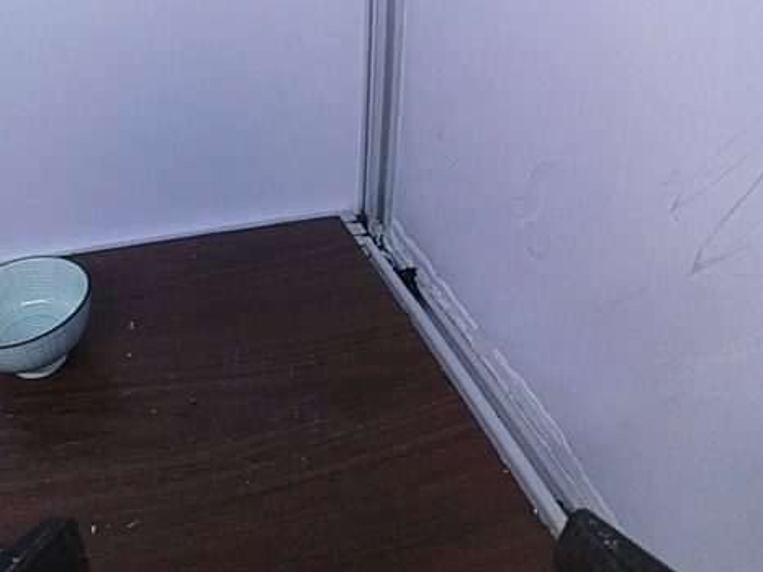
L/R offset to the blue-white bowl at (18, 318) from the tips in inches? Reply in plain English.
Answer:
My estimate is 9.1 inches left.
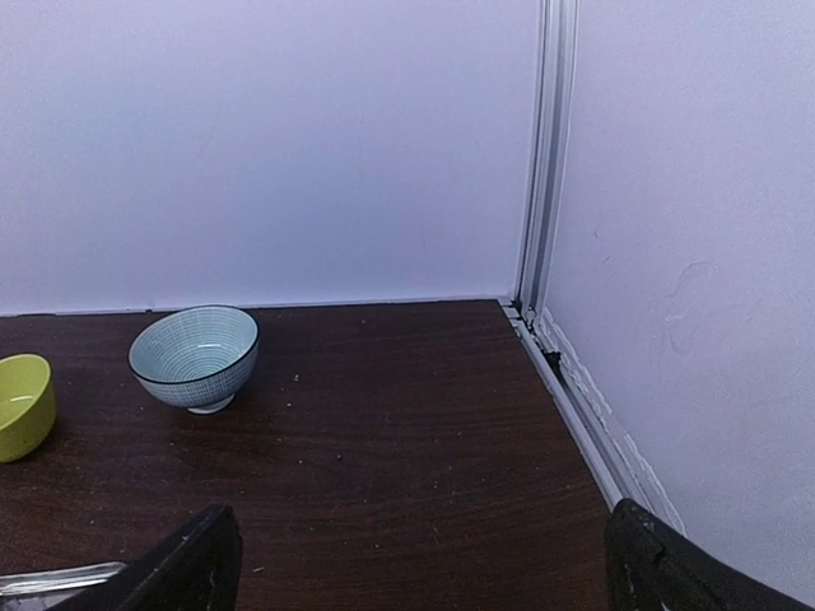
L/R offset to the blue-white bowl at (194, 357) from the tips in inches? Reply in plain English.
Answer:
My estimate is 7.6 inches left.
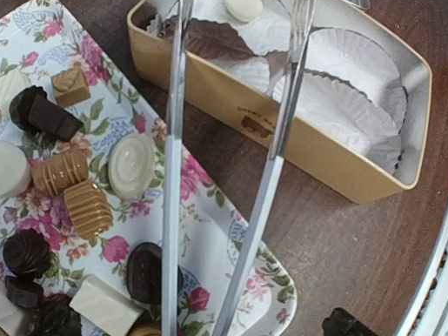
L/R offset to the chocolate at (144, 259) from the tips in inches? Reply in plain English.
Answer:
My estimate is 1.2 inches left.
